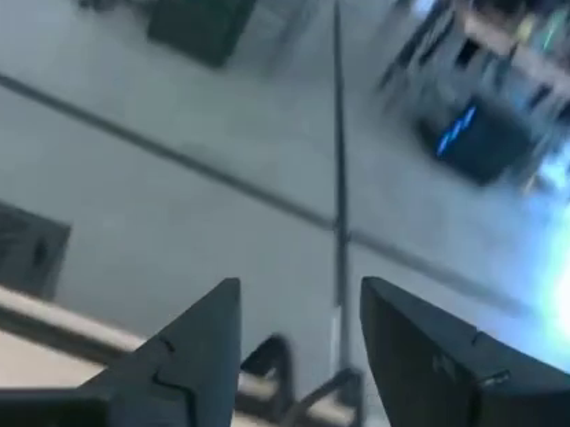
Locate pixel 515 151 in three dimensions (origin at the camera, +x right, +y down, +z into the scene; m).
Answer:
(1.468, -0.395, 2.926)

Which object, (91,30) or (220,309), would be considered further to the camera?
(91,30)

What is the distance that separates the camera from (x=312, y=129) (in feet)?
8.882

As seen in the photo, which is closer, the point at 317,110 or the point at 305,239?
the point at 305,239

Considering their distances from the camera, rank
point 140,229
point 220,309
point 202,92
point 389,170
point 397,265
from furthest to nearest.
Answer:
point 389,170 > point 202,92 > point 397,265 > point 140,229 > point 220,309

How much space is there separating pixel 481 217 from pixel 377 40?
7.611ft

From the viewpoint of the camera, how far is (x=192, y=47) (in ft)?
8.402

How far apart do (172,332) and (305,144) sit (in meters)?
2.520

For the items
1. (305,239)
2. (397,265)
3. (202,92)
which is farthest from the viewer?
(202,92)

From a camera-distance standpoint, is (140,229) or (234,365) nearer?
(234,365)

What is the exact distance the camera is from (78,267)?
138.6 centimetres

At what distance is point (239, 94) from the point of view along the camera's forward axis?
102.02 inches

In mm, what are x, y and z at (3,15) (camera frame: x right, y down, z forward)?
(-1345, -944, 2042)

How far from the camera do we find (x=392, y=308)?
88mm

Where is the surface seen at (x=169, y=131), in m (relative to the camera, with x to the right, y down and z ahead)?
(-0.543, -0.386, 2.064)

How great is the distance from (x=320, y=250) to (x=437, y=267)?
0.727 metres

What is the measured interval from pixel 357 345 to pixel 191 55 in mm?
1866

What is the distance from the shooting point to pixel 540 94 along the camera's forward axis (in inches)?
116.81

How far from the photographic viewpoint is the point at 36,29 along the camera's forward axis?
6.872ft

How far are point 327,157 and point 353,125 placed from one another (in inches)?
21.36

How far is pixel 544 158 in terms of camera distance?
3318 mm

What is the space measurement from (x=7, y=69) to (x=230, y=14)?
118.1 centimetres

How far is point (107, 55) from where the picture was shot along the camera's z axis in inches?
87.55
